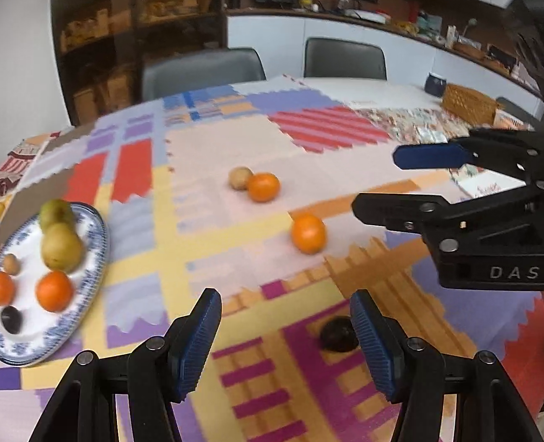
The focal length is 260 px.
### Looking at this photo, what's the depth of the brown fruit at x=240, y=178, in m? Tell me briefly.
Close to 0.283 m.

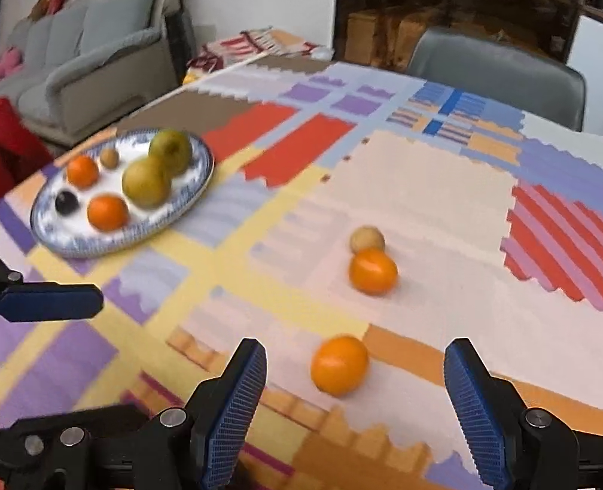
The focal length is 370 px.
### Looking at this photo, what's the depth of the sofa at x=92, y=56, in m? Tell me briefly.
Close to 1.493 m.

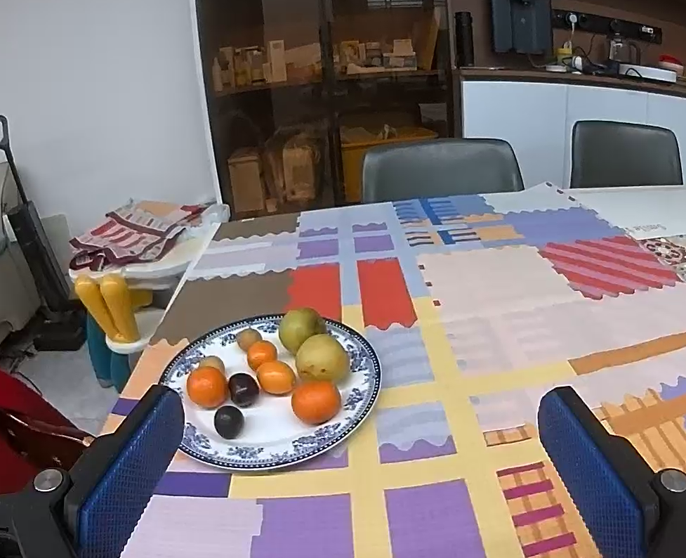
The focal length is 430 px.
### Looking at this photo, what's the depth of the tablecloth at x=435, y=548, in m? Tell me briefly.
Close to 0.243 m.

